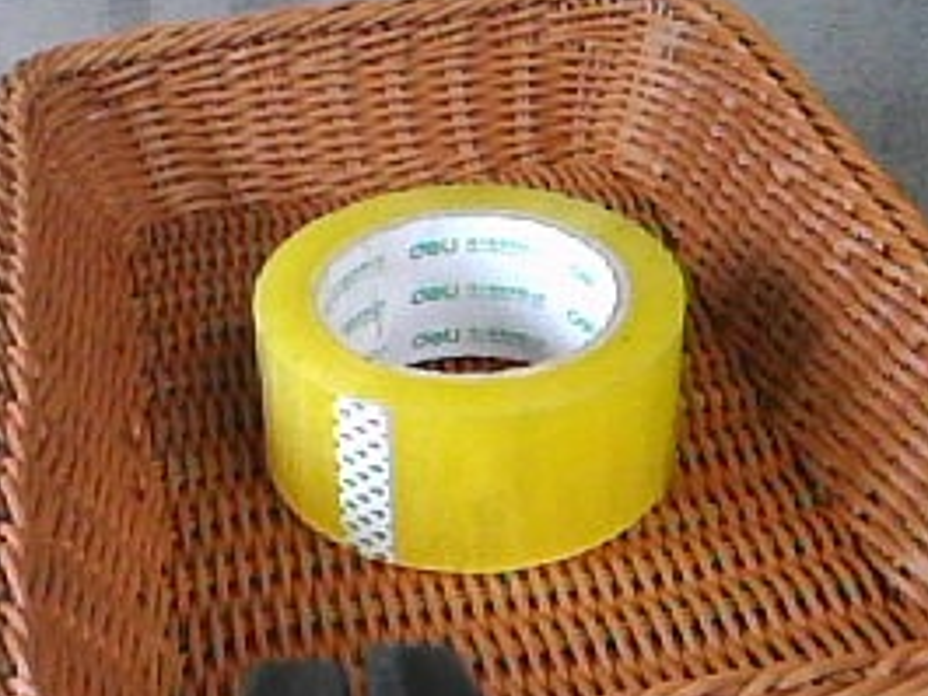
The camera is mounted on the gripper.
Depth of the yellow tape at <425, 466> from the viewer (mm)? 398 mm
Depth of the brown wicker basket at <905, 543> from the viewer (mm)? 400 mm
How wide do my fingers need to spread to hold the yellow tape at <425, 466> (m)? 0.099 m
